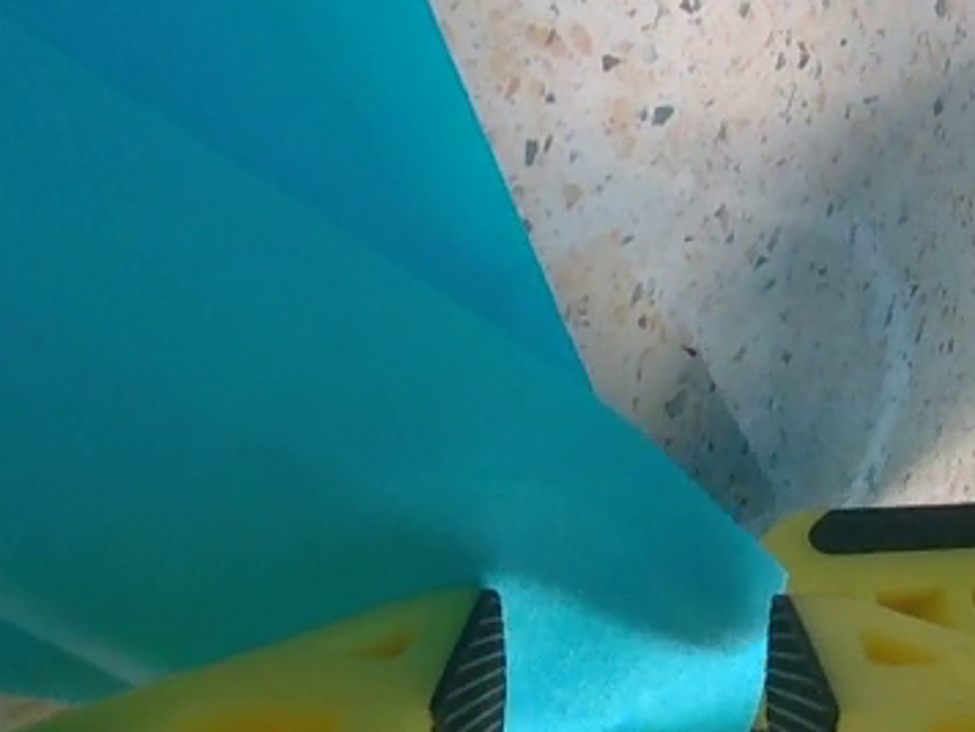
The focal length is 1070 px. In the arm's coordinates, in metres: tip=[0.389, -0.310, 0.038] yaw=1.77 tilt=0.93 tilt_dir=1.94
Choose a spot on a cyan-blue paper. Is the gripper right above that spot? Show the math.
Cyan-blue paper: pixel (157, 360)
Going straight down, the gripper lands at: (558, 599)
Offset right in the image ≈ -0.030 m
Offset up in the image ≈ 0.033 m
Image right, in the arm's axes = (cos(yaw), sin(yaw)) = (cos(1.77), sin(1.77)) = (-0.198, 0.980)
Image up, in the arm's axes = (-sin(yaw), cos(yaw)) = (-0.980, -0.198)
Move = offset right × image right + offset up × image up = -0.030 × (-0.198, 0.980) + 0.033 × (-0.980, -0.198) = (-0.026, -0.036) m
New position = tip + move = (0.389, -0.310) + (-0.026, -0.036) = (0.363, -0.346) m
Length of the move = √((-0.026)² + (-0.036)²) = 0.044 m
Lined up (within 0.02 m)? 0.044 ≥ 0.02, so no
